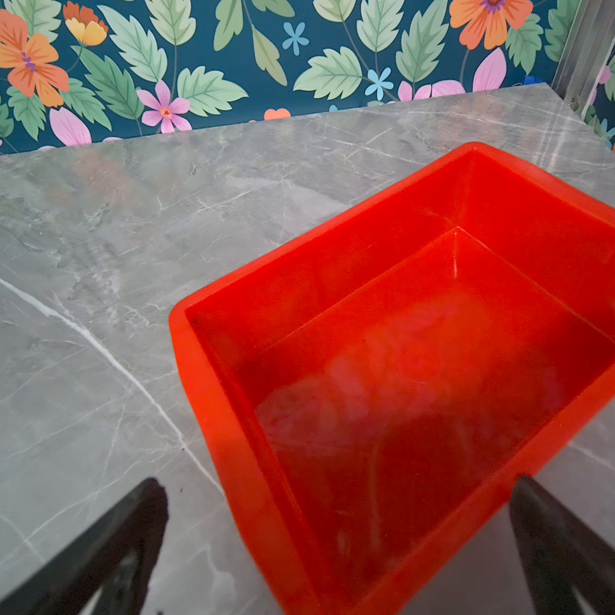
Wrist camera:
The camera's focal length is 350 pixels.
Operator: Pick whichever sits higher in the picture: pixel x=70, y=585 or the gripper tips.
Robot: the gripper tips
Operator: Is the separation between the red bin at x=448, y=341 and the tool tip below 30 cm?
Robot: yep
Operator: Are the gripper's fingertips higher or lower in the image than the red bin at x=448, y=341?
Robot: lower
